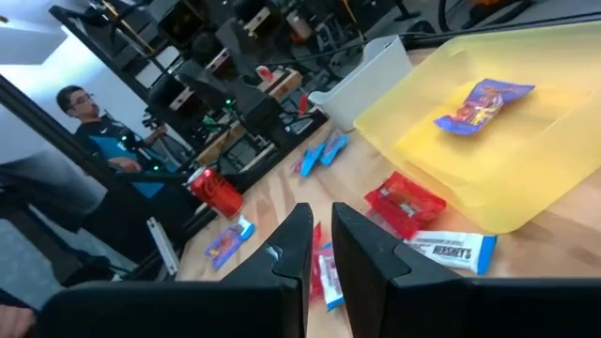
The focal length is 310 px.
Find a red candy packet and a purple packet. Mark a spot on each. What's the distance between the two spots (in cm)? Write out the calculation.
Red candy packet: pixel (408, 206), depth ≈ 31.4 cm
Purple packet: pixel (493, 93), depth ≈ 35.7 cm
Difference across the image ≈ 17.2 cm
Depth difference = 35.7 - 31.4 = 4.3 cm
Total distance = sqrt(difference across the image^2 + depth difference^2) = sqrt(17.2^2 + 4.3^2) = 17.7 cm
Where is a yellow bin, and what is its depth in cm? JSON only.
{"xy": [501, 172], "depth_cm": 20.7}
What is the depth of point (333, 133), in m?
0.602
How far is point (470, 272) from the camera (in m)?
0.232
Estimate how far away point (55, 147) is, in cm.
66.0
